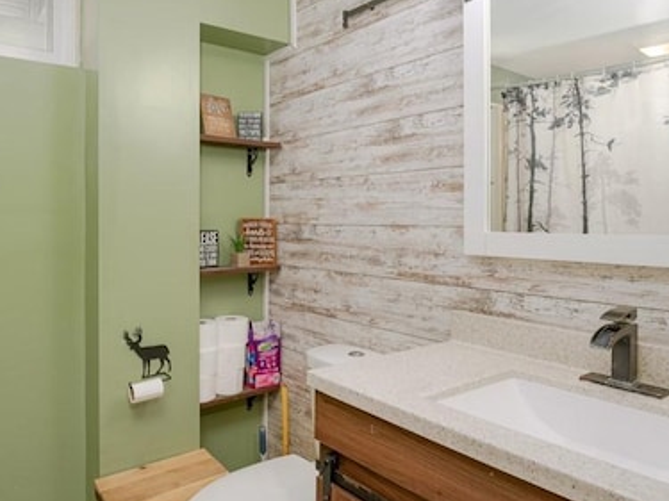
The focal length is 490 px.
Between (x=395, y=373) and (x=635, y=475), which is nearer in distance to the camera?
(x=635, y=475)

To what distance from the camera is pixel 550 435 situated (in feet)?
3.92

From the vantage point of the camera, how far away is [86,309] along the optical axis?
1908mm

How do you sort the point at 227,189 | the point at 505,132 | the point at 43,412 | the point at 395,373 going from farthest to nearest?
the point at 227,189 > the point at 43,412 > the point at 505,132 > the point at 395,373

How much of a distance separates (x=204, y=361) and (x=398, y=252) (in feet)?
3.16

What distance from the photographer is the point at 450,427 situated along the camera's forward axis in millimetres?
941

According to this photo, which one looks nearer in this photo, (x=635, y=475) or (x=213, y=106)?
(x=635, y=475)

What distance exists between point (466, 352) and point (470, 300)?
179mm

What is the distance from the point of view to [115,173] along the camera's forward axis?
176 cm

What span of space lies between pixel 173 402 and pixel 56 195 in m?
0.95

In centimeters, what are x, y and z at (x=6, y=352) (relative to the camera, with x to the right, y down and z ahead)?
(-124, 38, 178)

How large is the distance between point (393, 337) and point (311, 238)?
0.58 m

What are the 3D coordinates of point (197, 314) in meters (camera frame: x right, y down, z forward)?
(-0.58, 0.26, 2.02)

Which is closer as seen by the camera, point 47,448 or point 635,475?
point 635,475

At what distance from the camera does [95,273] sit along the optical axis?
1788mm

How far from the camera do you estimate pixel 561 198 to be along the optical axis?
138cm

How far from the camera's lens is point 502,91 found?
147 centimetres

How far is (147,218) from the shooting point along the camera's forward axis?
1.85 m

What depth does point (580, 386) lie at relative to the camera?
1.24 meters

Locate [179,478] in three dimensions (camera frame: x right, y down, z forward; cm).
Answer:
(-58, 83, 183)

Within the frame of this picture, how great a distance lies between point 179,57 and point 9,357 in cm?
133

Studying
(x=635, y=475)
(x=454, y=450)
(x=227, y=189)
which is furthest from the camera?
(x=227, y=189)

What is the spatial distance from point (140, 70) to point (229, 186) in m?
0.68
